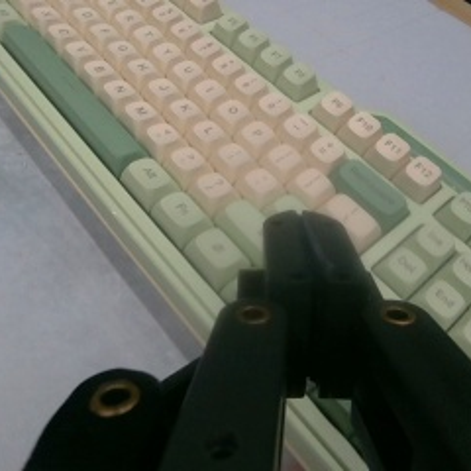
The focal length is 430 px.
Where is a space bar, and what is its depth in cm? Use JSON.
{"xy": [116, 148], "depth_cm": 18.9}
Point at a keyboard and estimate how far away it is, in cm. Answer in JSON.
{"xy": [197, 132], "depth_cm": 20.1}
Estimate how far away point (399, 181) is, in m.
0.204
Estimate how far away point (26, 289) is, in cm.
17.3
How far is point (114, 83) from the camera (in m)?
0.212
